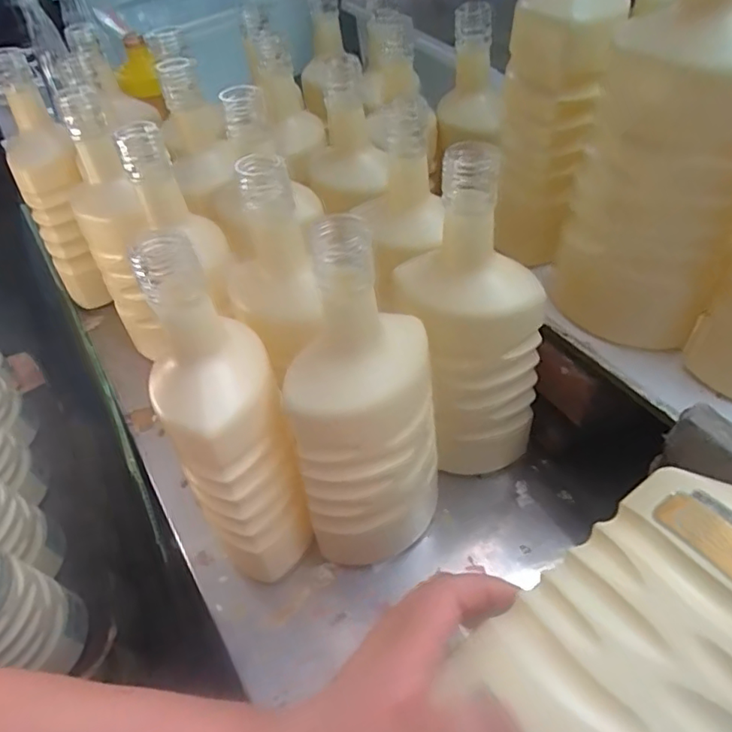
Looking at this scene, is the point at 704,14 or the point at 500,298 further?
the point at 500,298

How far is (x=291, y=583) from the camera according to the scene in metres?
0.403

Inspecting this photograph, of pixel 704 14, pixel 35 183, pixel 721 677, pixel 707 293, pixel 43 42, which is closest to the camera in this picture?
pixel 721 677

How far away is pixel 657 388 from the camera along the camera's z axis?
34.4cm

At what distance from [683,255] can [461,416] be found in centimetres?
16.9

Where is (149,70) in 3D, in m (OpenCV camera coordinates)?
(-0.236, -0.322, 0.608)

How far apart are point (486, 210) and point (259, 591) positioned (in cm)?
30.1

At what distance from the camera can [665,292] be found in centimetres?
34.2

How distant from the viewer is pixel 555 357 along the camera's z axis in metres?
0.391

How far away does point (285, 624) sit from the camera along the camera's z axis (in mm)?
389

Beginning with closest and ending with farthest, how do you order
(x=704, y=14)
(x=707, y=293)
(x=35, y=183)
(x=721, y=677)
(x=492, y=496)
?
1. (x=721, y=677)
2. (x=704, y=14)
3. (x=707, y=293)
4. (x=492, y=496)
5. (x=35, y=183)

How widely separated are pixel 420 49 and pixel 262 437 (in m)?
0.490

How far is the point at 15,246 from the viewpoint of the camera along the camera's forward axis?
1.271 metres

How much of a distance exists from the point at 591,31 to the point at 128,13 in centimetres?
86.8

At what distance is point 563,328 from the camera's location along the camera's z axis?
1.267 feet

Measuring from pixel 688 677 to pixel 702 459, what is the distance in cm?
11.0

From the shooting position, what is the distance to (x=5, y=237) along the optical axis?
1.263 metres

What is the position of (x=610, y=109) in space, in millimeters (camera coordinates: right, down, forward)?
(138, -144, 314)

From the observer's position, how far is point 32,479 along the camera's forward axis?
2.414 ft

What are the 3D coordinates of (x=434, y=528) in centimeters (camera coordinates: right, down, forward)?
(5.2, 12.4, 42.4)

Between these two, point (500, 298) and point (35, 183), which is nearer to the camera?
point (500, 298)

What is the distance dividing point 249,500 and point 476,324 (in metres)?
0.175
